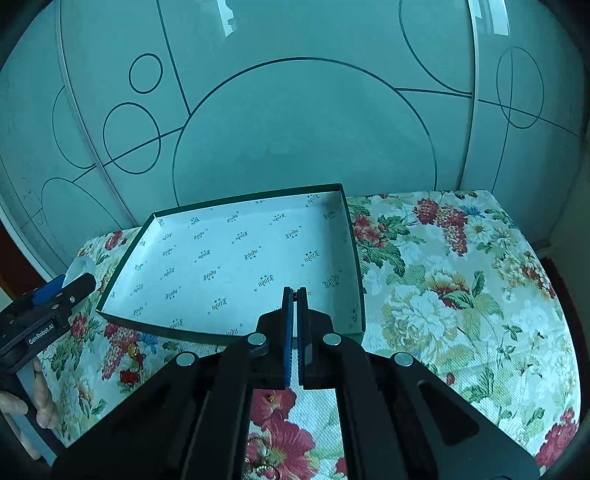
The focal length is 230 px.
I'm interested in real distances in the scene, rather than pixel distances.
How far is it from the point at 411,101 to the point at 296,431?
1.380ft

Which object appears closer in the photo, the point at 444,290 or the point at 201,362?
the point at 201,362

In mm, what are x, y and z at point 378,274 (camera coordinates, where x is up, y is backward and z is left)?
(-39, -233, -89)

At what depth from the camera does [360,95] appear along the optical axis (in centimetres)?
26.8

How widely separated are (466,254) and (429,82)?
253 millimetres

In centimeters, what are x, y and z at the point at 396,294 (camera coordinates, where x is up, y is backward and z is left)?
(-5.7, -21.1, -10.3)

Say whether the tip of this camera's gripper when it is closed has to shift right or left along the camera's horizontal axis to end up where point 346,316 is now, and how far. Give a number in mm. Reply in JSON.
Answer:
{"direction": "right", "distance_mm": 48}

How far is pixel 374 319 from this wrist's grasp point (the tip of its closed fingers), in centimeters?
10.8

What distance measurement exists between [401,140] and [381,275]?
0.23 m

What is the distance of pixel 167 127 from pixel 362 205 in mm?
339

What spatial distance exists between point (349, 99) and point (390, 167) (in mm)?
135

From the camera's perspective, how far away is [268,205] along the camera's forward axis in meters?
0.33

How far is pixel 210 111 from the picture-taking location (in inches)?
11.38

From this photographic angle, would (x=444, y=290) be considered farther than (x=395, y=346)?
Yes

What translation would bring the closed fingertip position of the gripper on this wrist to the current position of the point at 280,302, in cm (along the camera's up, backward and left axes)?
(-3.0, -9.9, 1.6)

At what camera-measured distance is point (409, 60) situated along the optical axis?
0.717ft

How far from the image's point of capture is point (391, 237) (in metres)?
0.27

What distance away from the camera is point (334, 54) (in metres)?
0.23

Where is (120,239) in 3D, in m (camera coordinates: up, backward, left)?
(-0.003, -0.387, 0.381)

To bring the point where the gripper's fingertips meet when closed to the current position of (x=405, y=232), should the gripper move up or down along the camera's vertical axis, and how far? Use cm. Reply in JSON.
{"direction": "up", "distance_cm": 4.4}

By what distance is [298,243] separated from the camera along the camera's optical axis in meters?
0.28

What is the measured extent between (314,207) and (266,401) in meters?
0.26

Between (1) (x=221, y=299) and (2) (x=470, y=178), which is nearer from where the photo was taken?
(1) (x=221, y=299)

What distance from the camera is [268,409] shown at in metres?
0.15

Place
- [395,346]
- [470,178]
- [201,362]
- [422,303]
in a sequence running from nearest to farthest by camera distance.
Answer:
[201,362], [395,346], [422,303], [470,178]

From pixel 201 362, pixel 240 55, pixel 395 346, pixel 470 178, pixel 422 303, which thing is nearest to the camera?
pixel 201 362

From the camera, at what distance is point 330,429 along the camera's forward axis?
131 mm
